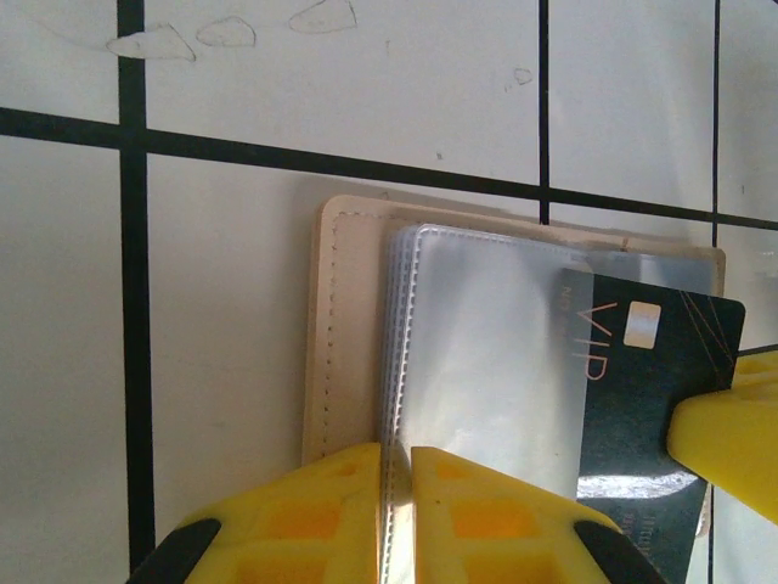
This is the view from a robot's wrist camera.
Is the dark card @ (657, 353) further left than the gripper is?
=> no
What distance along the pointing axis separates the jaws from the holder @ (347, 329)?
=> 1.4 centimetres
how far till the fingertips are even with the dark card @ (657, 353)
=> 3.2 centimetres
